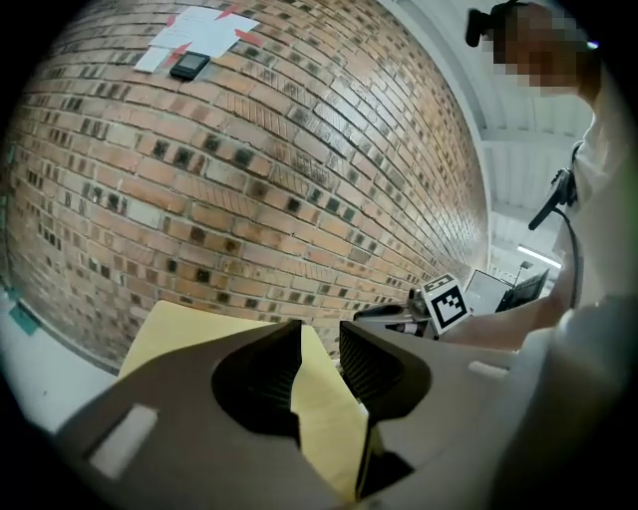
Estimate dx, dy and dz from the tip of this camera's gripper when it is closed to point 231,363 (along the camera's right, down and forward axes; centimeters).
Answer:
(-4.2, -1.0, -6.5)

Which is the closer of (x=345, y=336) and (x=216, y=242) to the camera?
(x=345, y=336)

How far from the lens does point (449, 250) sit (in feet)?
3.46

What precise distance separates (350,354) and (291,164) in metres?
0.45

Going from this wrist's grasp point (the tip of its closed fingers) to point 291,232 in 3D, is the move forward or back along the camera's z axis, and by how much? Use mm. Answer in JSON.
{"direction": "forward", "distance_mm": 353}

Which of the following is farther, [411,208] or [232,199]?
[411,208]

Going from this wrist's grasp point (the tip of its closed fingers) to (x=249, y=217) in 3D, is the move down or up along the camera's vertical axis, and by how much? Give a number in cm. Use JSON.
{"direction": "up", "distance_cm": 14.9}

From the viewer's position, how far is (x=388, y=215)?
0.61 m

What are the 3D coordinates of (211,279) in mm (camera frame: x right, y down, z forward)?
(-336, 87, 403)

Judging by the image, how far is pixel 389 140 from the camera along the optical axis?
481 mm

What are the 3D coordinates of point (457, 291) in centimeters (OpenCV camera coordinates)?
(20.6, 6.0, 17.7)

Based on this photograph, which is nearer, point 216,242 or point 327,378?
point 216,242

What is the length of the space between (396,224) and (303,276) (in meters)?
0.48

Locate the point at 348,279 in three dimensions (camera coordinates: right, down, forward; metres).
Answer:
(0.121, 0.121, 0.638)

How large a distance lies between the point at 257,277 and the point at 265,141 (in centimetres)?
40.5

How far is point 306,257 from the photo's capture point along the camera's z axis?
0.52 m

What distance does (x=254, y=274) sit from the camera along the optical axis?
45.8cm

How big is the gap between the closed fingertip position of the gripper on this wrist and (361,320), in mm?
165

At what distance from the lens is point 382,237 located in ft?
2.09

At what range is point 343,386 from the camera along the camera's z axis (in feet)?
1.31

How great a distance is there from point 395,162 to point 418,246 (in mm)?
504

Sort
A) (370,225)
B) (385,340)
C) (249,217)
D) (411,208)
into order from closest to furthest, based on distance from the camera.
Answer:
1. (385,340)
2. (249,217)
3. (370,225)
4. (411,208)

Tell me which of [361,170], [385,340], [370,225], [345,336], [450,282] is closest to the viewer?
[385,340]

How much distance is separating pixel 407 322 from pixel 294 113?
564mm

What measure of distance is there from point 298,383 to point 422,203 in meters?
0.94

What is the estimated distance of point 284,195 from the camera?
41.4cm

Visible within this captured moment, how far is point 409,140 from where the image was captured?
0.52 m
